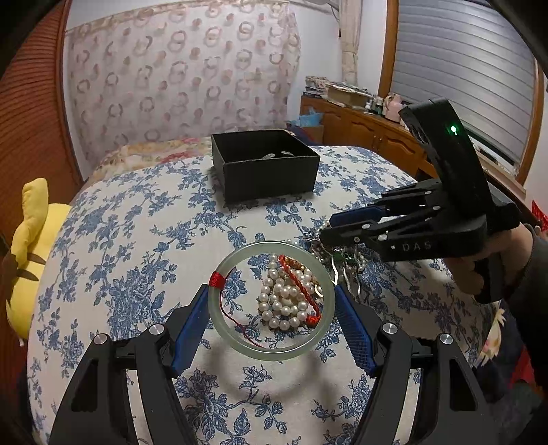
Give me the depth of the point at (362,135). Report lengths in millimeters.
1460 millimeters

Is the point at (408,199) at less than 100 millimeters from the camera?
no

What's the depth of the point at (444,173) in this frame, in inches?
4.1 inches

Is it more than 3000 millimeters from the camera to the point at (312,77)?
no

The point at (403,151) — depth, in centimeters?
116.4 centimeters

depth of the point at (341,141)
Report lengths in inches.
66.4 inches

